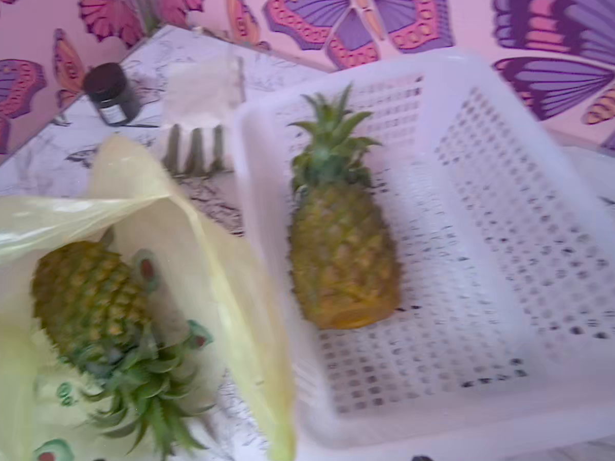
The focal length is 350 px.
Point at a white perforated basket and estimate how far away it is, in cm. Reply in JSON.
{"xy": [539, 345], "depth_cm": 31.2}
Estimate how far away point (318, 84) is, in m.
0.37
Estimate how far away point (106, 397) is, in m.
0.32
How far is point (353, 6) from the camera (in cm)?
49.2
